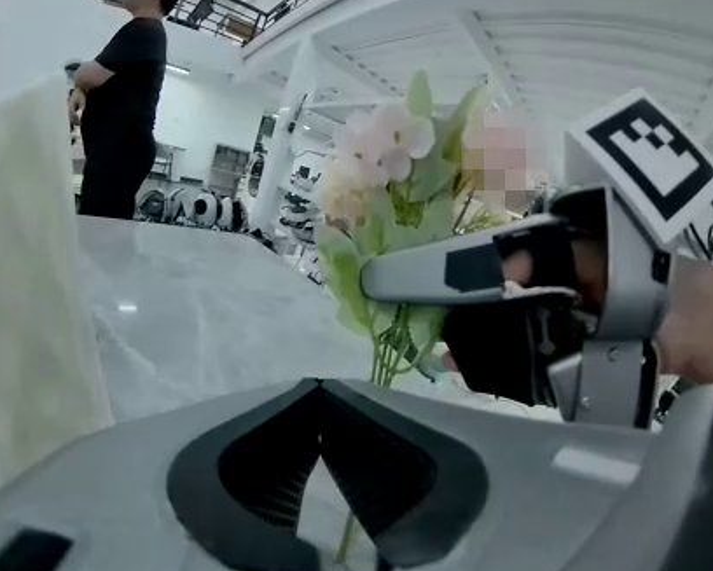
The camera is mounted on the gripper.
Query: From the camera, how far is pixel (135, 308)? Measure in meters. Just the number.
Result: 0.243
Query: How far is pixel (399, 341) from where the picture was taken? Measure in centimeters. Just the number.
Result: 16.2
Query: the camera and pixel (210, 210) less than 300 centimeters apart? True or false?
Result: True.
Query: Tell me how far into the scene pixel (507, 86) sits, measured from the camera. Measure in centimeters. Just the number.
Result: 215.4
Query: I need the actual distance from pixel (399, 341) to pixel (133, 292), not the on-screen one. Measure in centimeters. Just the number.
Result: 31.7
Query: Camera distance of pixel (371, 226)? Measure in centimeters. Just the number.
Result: 16.1
